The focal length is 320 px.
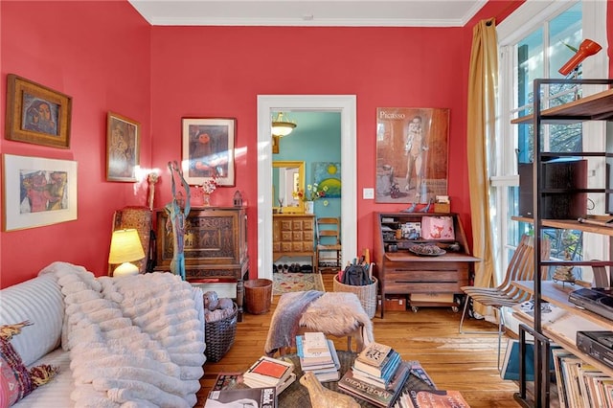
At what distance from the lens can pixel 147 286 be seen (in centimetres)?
206

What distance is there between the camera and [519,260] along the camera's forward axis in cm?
248

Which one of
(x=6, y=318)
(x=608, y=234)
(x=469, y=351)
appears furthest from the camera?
(x=469, y=351)

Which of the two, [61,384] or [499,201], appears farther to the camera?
[499,201]

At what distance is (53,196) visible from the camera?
6.82ft

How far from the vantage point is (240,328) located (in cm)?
286

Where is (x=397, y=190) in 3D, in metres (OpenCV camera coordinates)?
(1.00, -0.15, 3.48)

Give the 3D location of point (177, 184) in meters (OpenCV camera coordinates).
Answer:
(-1.39, -0.21, 3.45)

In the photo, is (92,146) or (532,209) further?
(92,146)

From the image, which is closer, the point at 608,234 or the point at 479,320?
the point at 608,234

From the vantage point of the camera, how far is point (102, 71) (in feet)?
8.64

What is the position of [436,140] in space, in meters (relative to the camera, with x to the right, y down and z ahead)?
(1.40, -0.69, 3.46)

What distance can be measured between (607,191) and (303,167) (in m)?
4.17

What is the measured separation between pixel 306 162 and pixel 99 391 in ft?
14.6

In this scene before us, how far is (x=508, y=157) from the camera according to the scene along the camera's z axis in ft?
9.57

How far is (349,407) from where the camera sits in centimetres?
107

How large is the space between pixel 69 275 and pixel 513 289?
3095mm

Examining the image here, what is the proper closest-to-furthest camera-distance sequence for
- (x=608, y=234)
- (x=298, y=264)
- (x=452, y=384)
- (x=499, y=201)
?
(x=608, y=234)
(x=452, y=384)
(x=499, y=201)
(x=298, y=264)

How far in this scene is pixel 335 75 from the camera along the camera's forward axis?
3471 millimetres

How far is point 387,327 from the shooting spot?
2.90 metres

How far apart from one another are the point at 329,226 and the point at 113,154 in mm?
3483

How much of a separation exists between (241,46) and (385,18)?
156cm

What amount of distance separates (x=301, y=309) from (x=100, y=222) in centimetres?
186
